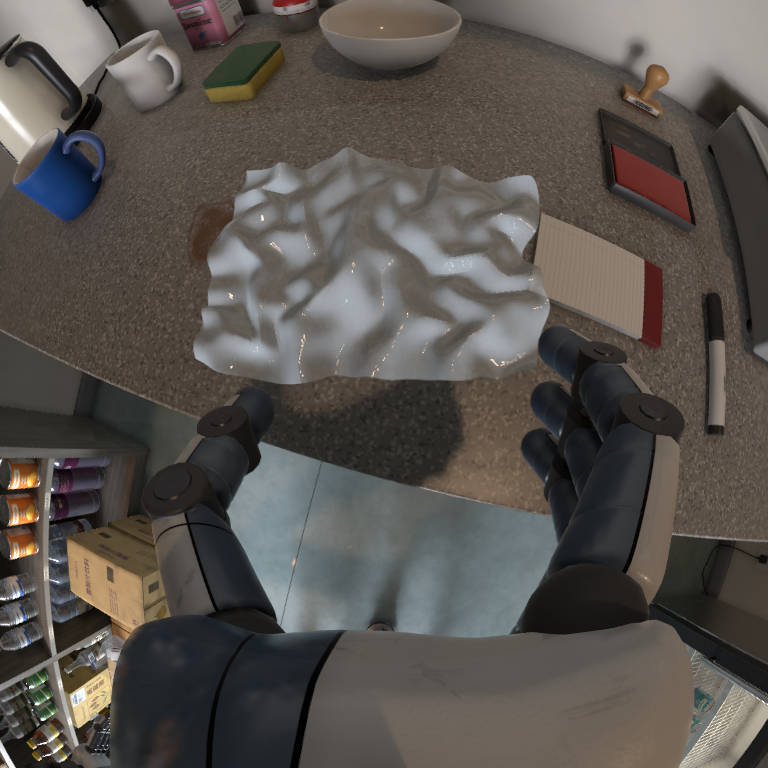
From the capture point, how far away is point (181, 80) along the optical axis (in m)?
0.279

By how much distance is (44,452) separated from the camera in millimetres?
632

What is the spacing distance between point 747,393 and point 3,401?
1.734 metres

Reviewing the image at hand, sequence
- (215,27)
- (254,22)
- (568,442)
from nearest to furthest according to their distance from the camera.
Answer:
(568,442) < (215,27) < (254,22)

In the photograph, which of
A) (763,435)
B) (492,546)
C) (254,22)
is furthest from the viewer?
(492,546)

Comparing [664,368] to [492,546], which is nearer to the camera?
[664,368]

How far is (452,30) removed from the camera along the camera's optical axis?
0.220 m

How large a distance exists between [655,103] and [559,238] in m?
0.342

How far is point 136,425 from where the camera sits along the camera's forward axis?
1.161m

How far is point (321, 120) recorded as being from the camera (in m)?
0.279

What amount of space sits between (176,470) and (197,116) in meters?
0.423

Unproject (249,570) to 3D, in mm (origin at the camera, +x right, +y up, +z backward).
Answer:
(-31, -43, -69)

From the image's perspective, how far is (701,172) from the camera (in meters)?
0.269

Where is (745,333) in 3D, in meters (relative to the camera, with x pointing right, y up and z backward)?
(0.386, 0.054, -0.236)

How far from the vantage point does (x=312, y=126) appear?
27.8cm

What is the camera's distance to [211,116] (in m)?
0.289

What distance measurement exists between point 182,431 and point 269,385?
113.8cm

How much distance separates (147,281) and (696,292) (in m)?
0.514

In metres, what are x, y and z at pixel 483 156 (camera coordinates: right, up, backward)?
(0.090, 0.205, -0.267)

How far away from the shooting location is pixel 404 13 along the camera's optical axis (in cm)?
26.1

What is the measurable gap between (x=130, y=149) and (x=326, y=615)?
4.367ft

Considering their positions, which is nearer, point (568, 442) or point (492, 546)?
point (568, 442)
